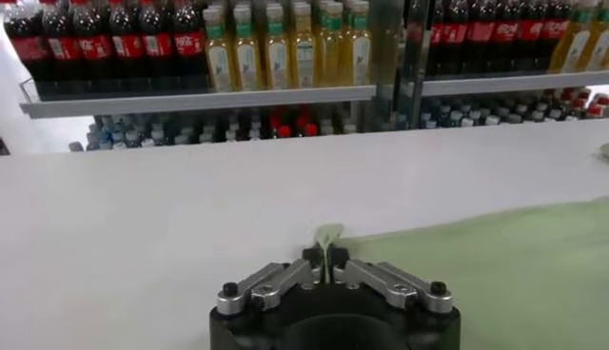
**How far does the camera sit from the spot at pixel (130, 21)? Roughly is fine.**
About 64 centimetres.

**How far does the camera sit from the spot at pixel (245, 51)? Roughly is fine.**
About 69 centimetres.

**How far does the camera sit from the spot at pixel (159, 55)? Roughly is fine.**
About 67 centimetres.

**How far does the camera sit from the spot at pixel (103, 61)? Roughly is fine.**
About 66 centimetres.

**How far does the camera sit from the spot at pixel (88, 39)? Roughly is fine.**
About 64 centimetres.

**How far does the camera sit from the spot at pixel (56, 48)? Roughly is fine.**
About 64 centimetres.

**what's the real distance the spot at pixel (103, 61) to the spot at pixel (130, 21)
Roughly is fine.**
Around 10 centimetres.

